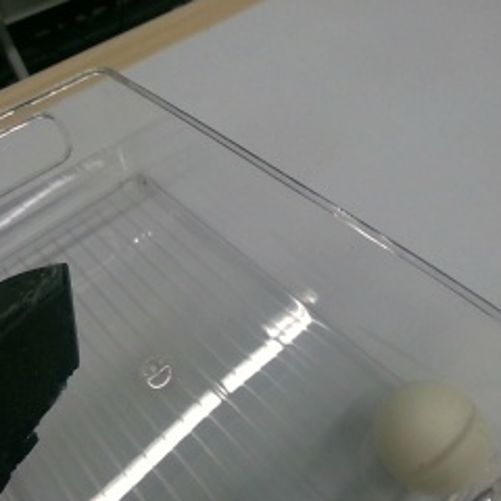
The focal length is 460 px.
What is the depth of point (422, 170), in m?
0.298
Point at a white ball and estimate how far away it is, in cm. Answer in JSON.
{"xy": [431, 433], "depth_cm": 16.9}
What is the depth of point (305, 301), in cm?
24.3
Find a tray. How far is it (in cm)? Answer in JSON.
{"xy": [264, 316], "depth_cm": 23.7}
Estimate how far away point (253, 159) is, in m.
0.314
